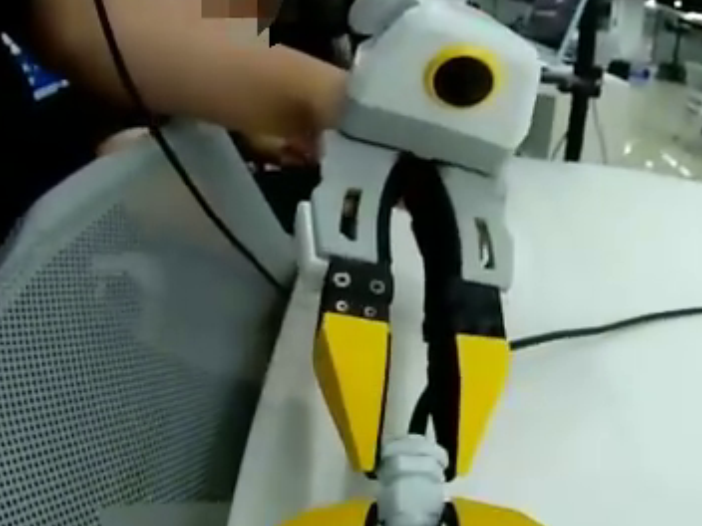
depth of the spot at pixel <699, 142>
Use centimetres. Around 322.5 centimetres
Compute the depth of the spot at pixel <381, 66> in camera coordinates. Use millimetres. Around 146 millimetres
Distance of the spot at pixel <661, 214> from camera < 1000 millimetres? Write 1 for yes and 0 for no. 1
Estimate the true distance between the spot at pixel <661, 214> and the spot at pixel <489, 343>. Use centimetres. Around 48.8 centimetres
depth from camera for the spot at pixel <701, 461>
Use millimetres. Around 175 millimetres
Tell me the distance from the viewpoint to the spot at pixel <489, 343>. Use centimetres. Around 13.8 centimetres
